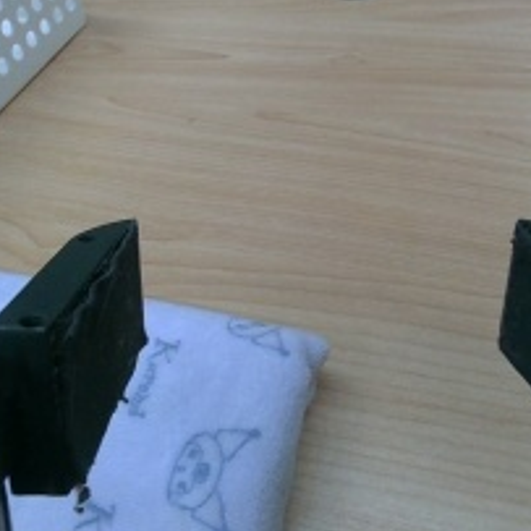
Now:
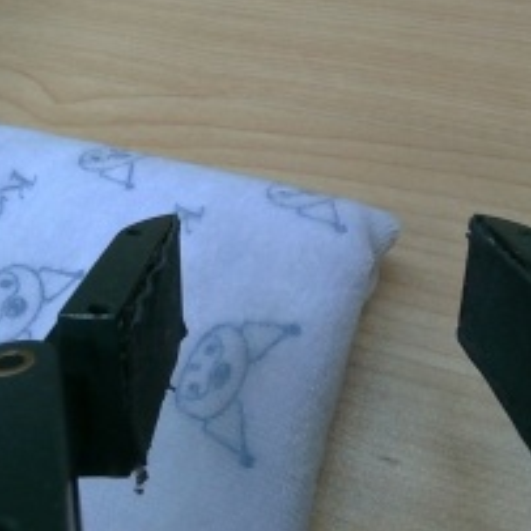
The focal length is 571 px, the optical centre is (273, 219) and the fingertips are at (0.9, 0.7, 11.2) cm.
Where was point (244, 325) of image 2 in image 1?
[218, 433]
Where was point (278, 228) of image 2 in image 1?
[238, 355]
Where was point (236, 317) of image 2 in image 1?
[211, 427]
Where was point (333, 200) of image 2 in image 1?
[278, 329]
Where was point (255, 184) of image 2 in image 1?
[218, 319]
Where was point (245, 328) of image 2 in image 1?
[219, 435]
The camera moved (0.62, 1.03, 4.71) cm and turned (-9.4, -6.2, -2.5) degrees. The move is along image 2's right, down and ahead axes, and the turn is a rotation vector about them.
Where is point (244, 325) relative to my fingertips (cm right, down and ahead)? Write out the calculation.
Match in image 1: (218, 433)
Lens distortion: small
With the camera's turn undone = (218, 433) rotated by (9.4, 6.2, 2.5) degrees = (274, 330)
Shift in x = 274 − 244 = 30 px
Pixels from centre = 274 − 273 = 1 px
Depth = (focal length × move right − pixels from centre × move ahead) / shift = (571 × 0.62 − 1 × 4.71) / 30 = (354.02 − 4.71) / 30 = 349.31 / 30 = 11.6 cm
Right of the camera = (x − centre x) × depth / focal length = (244 − 273) × 11.6 / 571 = -0.6 cm
Down from the camera = (y − centre y) × depth / focal length = (325 − 219) × 11.6 / 571 = 2.2 cm
From the fingertips = (right, down, depth) − fingertips = (-0.6, 2.2, 11.6) − (0.9, 0.7, 11.2) = (-1.5, 1.5, 0.4) cm
Would closing now pinch that exact spot? maybe
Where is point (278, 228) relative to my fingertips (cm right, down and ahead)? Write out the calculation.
Match in image 1: (238, 355)
Lens distortion: small
With the camera's turn undone = (238, 355) rotated by (9.4, 6.2, 2.5) degrees = (296, 258)
Shift in y = 258 − 228 = 30 px
Pixels from centre = 258 − 219 = 39 px
Depth = (focal length × move down − pixels from centre × move ahead) / shift = (571 × 1.03 − 39 × 4.71) / 30 = (588.13 − 183.69) / 30 = 404.44 / 30 = 13.5 cm
Right of the camera = (x − centre x) × depth / focal length = (278 − 273) × 13.5 / 571 = 0.1 cm
Down from the camera = (y − centre y) × depth / focal length = (228 − 219) × 13.5 / 571 = 0.2 cm
From the fingertips = (right, down, depth) − fingertips = (0.1, 0.2, 13.5) − (0.9, 0.7, 11.2) = (-0.8, -0.5, 2.3) cm
Would closing now pinch that exact spot? no
